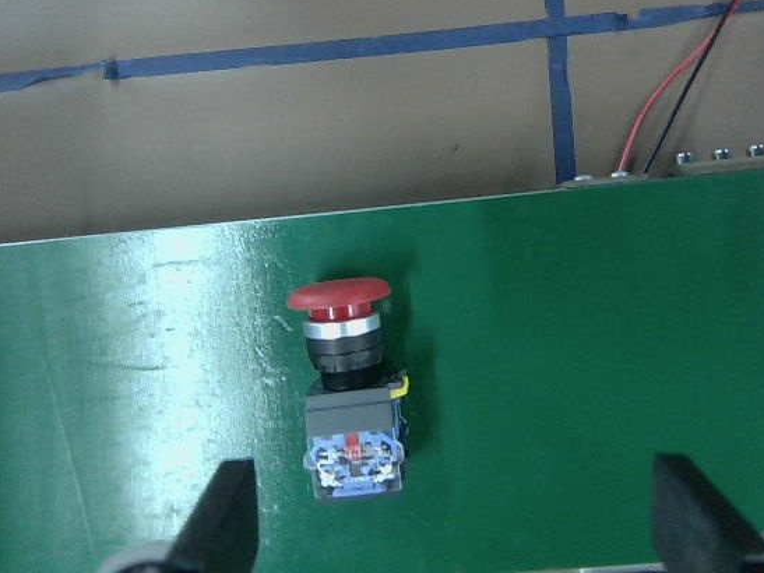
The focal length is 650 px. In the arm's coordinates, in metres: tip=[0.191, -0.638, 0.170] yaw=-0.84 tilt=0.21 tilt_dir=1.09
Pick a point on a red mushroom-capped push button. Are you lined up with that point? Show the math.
Red mushroom-capped push button: at (335, 299)
Going straight down, the gripper lands at: (452, 401)
Gap right in the image: about -0.043 m
Gap up in the image: about 0.042 m
Image right, in the arm's axes = (cos(yaw), sin(yaw)) = (cos(-0.84), sin(-0.84)) = (0.667, -0.745)
Image up, in the arm's axes = (-sin(yaw), cos(yaw)) = (0.745, 0.667)
Move = gap right * image right + gap up * image up = -0.043 * (0.667, -0.745) + 0.042 * (0.745, 0.667) = (0.003, 0.060) m
Target = tip + move = (0.191, -0.638) + (0.003, 0.060) = (0.194, -0.578) m
Distance to move = sqrt(0.003^2 + 0.060^2) = 0.060 m
Lined up (within 0.02 m)? 0.060 >= 0.02, so no
